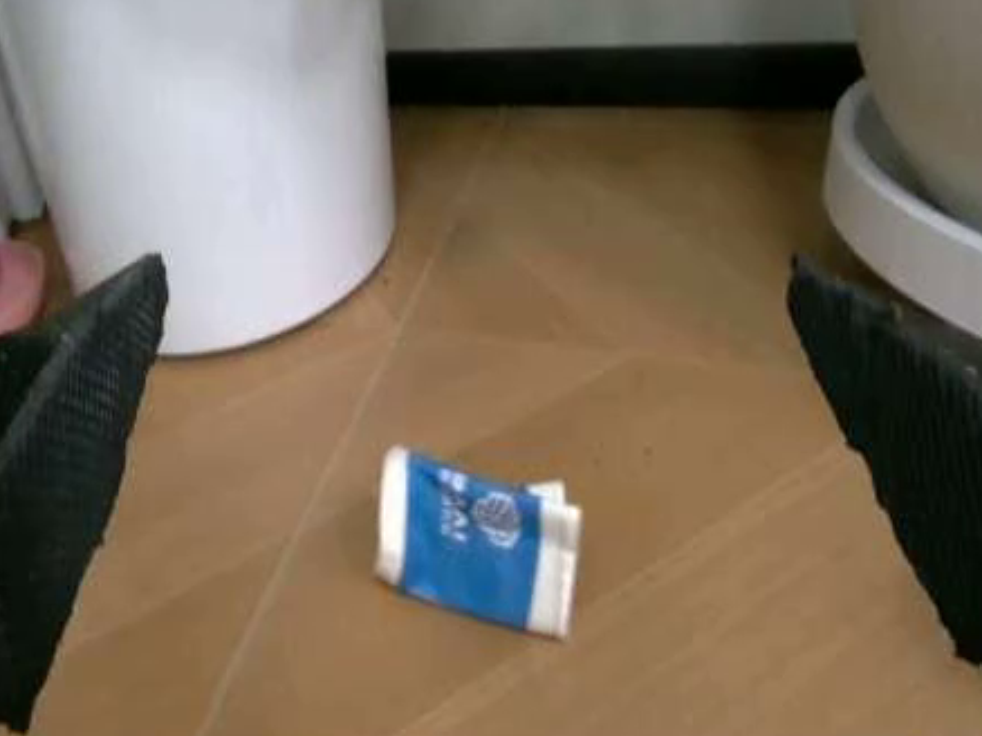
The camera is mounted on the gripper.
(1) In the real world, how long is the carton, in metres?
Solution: 0.115 m.
